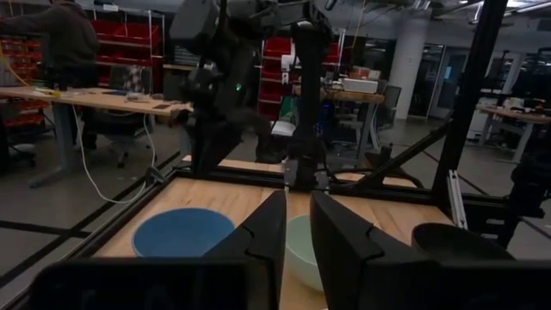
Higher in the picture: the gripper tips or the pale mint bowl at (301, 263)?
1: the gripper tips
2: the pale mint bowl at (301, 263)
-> 1
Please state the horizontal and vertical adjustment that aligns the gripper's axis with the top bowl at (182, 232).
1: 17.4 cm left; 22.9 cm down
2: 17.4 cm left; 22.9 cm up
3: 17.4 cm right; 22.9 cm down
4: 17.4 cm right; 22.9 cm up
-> 1
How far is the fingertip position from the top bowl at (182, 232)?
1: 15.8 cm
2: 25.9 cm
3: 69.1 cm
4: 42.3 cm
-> 4
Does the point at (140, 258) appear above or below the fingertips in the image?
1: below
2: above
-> 1
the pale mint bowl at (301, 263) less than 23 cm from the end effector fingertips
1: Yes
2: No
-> 2
